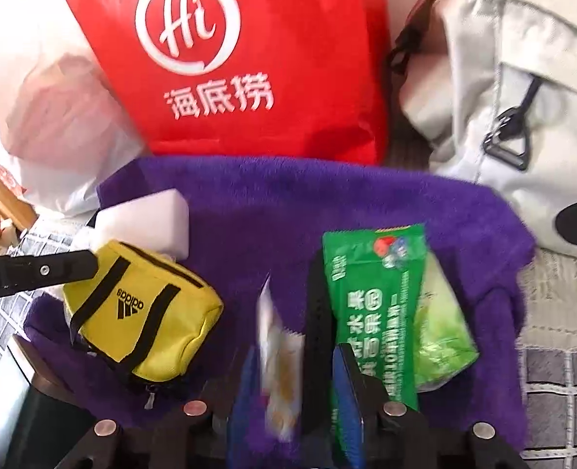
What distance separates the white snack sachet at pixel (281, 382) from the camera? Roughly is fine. The range from the camera to the white snack sachet at pixel (281, 382) is 13cm.
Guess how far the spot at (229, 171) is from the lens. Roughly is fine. Measured from the camera, the spot at (229, 171) is 24cm away.
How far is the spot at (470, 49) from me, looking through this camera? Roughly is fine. In this image, the depth of the spot at (470, 49) is roughly 13cm.
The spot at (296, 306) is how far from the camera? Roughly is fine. The spot at (296, 306) appears at a camera distance of 18cm.
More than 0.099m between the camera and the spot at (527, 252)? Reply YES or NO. YES.
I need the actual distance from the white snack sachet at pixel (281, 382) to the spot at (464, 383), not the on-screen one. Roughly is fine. The segment joining the white snack sachet at pixel (281, 382) and the spot at (464, 383) has a length of 9cm.
